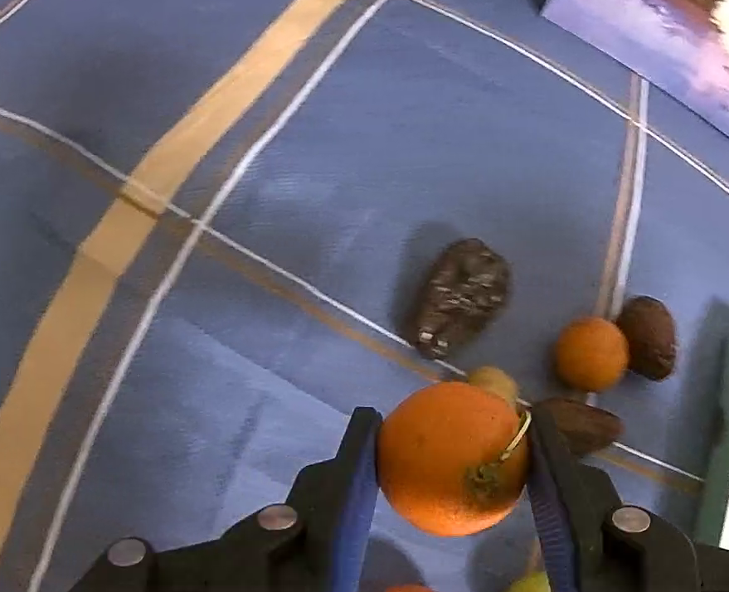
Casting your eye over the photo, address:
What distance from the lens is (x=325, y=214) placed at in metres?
0.231

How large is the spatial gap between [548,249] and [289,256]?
0.427ft

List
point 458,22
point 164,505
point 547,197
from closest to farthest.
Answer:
point 164,505 < point 547,197 < point 458,22

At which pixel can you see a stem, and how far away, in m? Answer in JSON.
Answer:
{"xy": [488, 482], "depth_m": 0.092}

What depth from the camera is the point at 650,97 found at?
325 mm

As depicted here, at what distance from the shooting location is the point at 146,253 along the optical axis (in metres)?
0.207

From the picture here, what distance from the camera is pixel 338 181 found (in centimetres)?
23.9

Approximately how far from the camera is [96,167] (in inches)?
8.52

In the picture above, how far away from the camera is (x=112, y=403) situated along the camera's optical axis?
0.182 meters

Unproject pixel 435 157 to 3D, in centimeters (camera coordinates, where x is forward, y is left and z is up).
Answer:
(25.6, -3.6, 7.2)

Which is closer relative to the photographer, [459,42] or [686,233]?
[686,233]

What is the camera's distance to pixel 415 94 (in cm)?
27.0

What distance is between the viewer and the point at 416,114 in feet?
0.868

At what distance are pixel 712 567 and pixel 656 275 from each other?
0.769 ft

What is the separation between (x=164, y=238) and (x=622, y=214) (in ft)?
0.807

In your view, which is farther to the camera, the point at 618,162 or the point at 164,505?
the point at 618,162

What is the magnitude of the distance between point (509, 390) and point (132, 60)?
0.857 ft

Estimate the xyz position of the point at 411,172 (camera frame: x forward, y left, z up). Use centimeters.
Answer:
(24.9, -2.3, 6.2)
